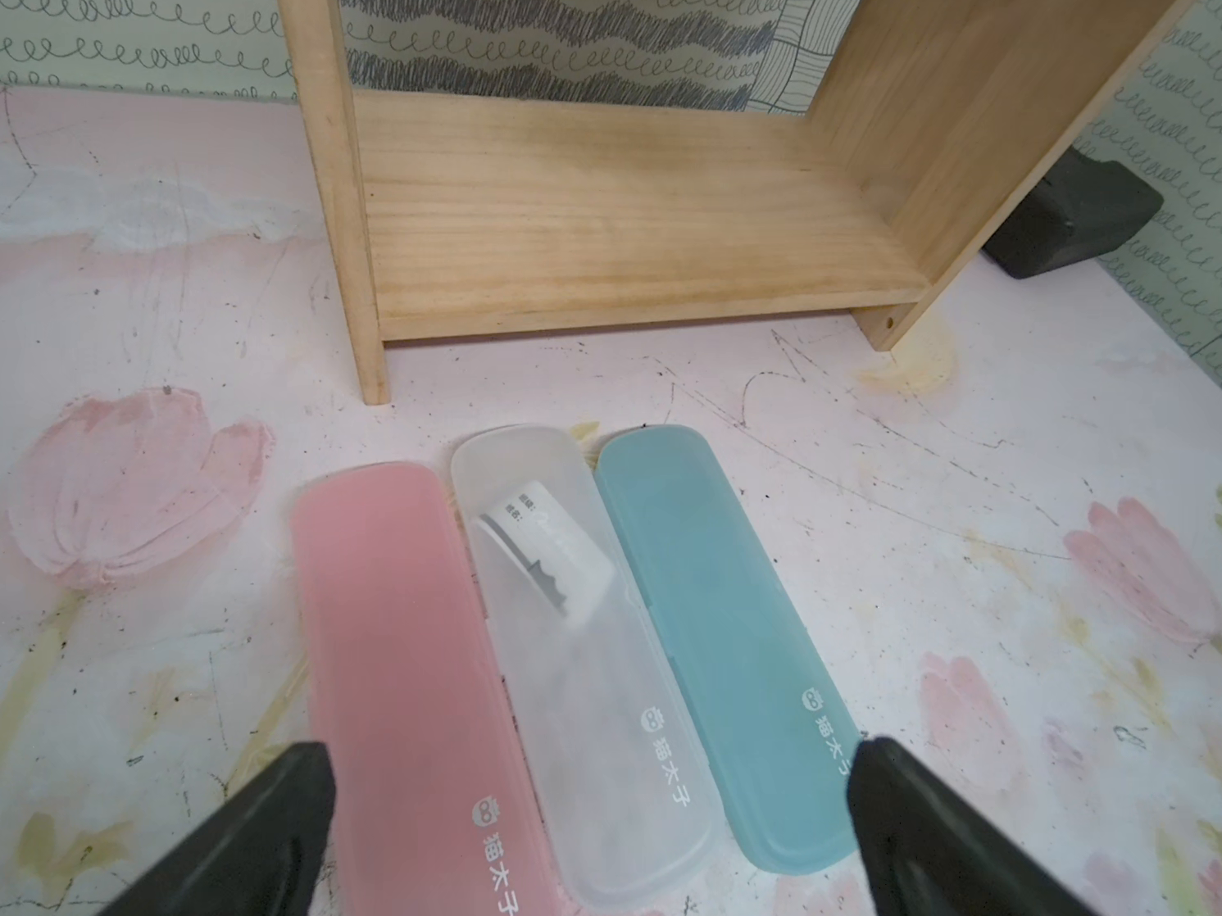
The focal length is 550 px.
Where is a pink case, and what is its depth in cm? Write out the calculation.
Pixel: (440, 839)
Opposite edges: (318, 735), (508, 705)
Span in pixels = √((508 - 318)² + (735 - 705)²) = 192 px
Physical span ≈ 7.7 cm
Depth = focal length × physical span / span in pixels = 550 × 7.7 / 192 = 22.1 cm
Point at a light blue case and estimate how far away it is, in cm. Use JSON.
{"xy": [779, 733], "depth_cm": 25.7}
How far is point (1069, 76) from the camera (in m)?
0.300
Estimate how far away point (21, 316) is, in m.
0.312
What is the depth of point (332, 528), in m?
0.269
